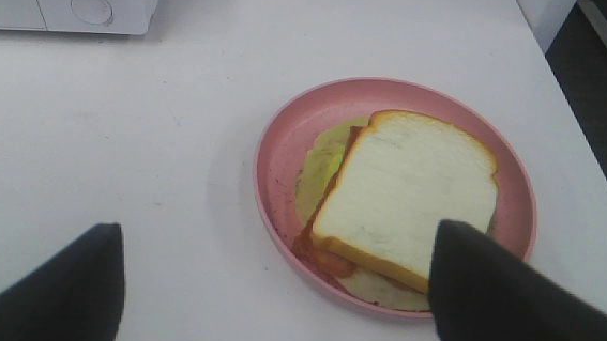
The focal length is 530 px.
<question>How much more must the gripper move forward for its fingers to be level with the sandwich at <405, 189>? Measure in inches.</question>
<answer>8.9 in</answer>
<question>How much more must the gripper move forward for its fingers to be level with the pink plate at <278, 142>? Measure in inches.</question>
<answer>11.6 in</answer>
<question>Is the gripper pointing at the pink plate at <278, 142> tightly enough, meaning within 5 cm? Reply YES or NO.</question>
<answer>NO</answer>
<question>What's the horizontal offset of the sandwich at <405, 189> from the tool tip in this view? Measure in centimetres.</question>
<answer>Right: 9.2 cm</answer>
